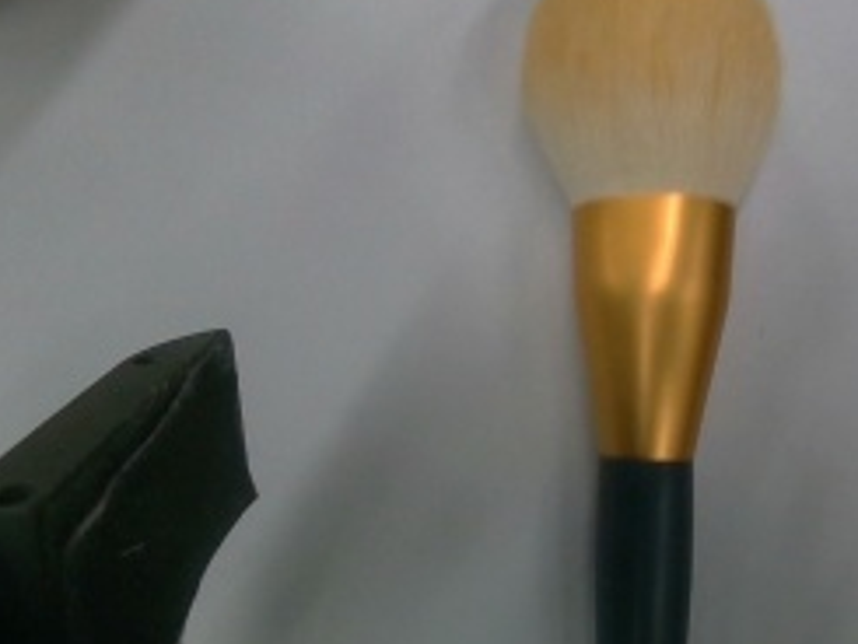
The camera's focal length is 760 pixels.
Q: Measure the width of the gold ferrule located at (653, 239) from the image.
[a] 4.6cm [b] 2.4cm [c] 17.5cm [d] 9.0cm
A: b
Q: Check the length of the gold ferrule located at (653, 239).
[a] 2.9cm [b] 1.9cm [c] 4.4cm
A: c
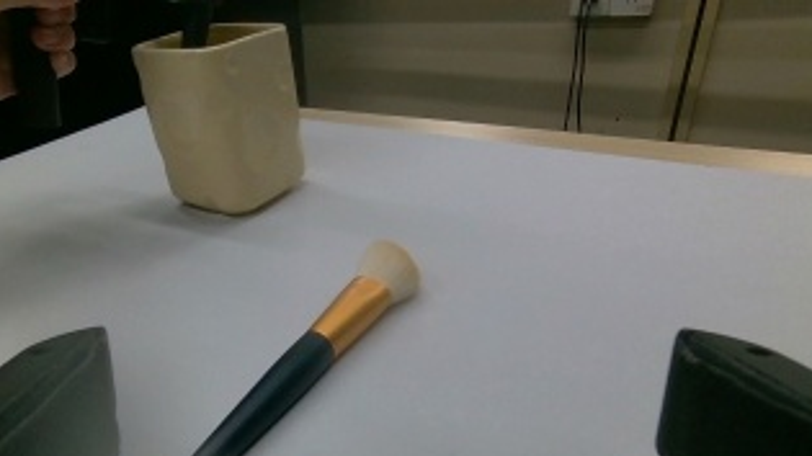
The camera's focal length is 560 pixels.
Q: Measure the width of the cream square cup located at (220, 88) from the image.
[a] 9.8cm [b] 5.0cm
A: a
